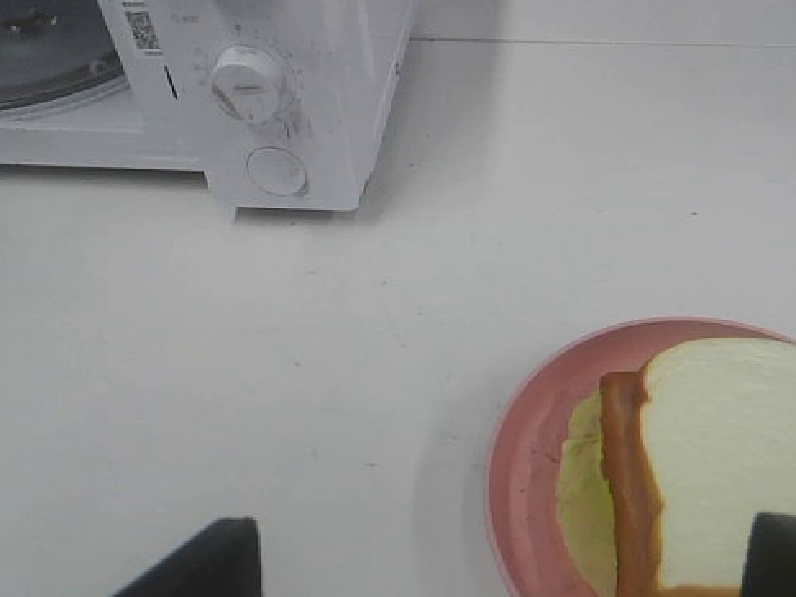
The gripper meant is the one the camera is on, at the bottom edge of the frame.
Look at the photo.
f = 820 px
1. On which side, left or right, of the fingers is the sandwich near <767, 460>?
right
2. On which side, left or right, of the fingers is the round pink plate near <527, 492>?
right
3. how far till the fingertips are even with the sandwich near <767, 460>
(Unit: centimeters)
about 20.5 centimeters
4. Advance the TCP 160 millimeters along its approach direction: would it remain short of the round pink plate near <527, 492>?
yes
